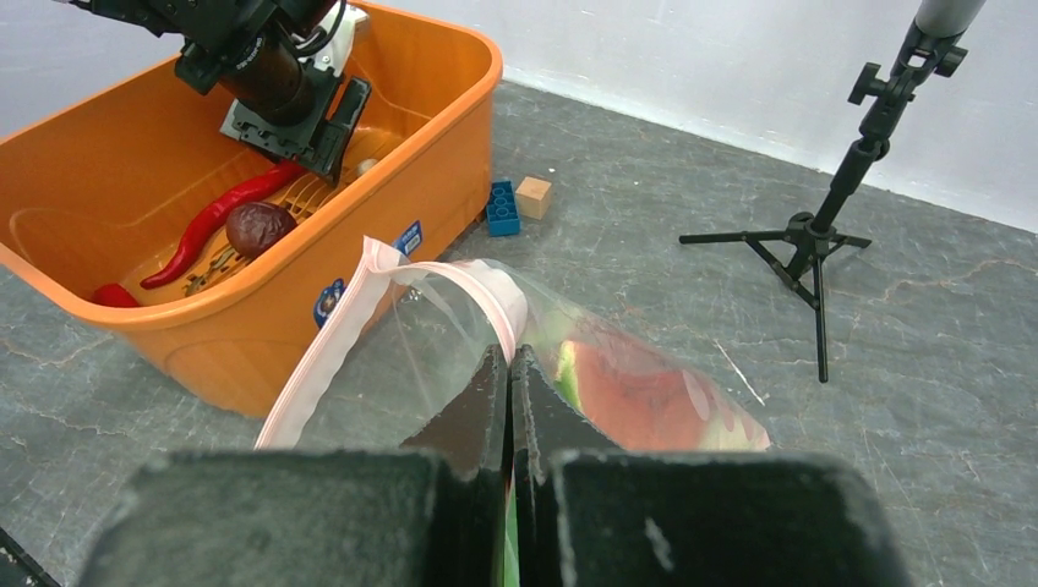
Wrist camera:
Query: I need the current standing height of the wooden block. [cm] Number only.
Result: 3.0
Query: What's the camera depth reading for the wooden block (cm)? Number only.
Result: 53.9
